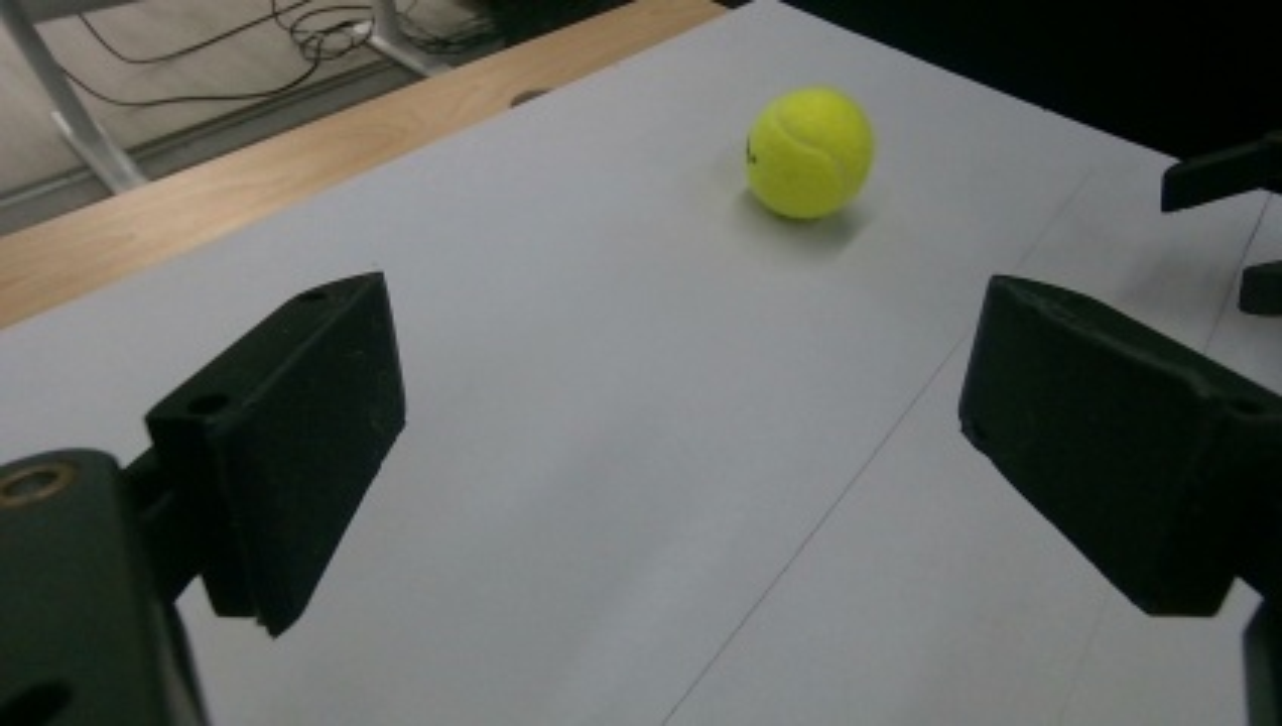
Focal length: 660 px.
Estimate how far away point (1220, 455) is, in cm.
6.1
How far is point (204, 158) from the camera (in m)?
1.486
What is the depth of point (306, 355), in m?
0.074
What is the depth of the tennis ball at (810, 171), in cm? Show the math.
Real size ≈ 6.4 cm
Edge pixels: (810, 89), (810, 219)
Apparent size = 219 - 89 = 130 px
Distance = focal length · real size / apparent size = 660 · 6.4 / 130 = 32.5 cm
